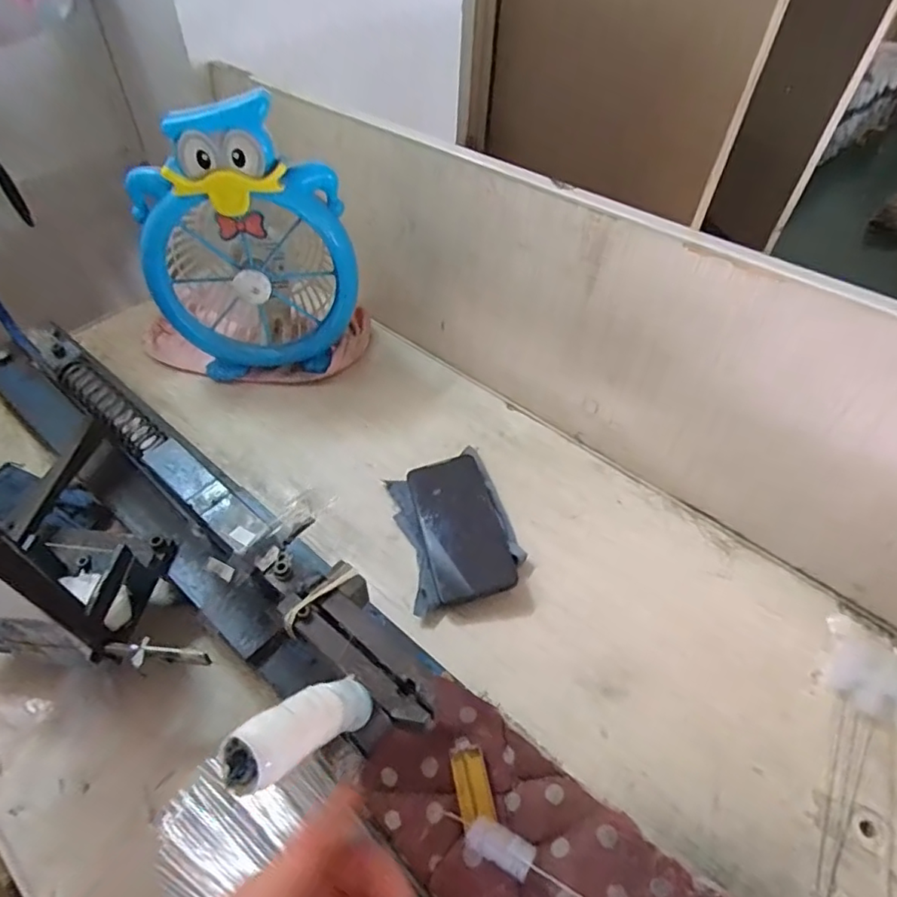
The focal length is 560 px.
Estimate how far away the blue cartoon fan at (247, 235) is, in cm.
64.9
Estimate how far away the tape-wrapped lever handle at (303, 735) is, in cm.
26.2
